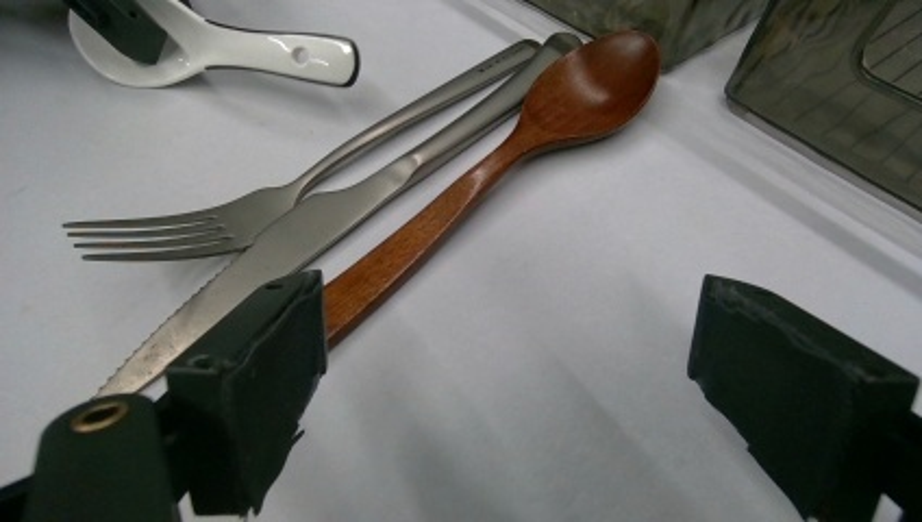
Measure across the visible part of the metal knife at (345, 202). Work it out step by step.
Real size ~ 21.2 cm
Endpoints: (108, 379), (571, 35)
Apparent size = sqrt((571 - 108)**2 + (379 - 35)**2) = 577 px
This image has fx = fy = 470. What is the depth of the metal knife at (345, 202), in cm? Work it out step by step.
Depth = focal length * real size / apparent size = 470 * 21.2 / 577 = 17.3 cm
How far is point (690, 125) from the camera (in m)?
0.186
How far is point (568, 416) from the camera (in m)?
0.119
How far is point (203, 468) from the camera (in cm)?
6.0
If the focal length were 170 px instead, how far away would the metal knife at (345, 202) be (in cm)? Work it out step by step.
Depth = focal length * real size / apparent size = 170 * 21.2 / 577 = 6.2 cm
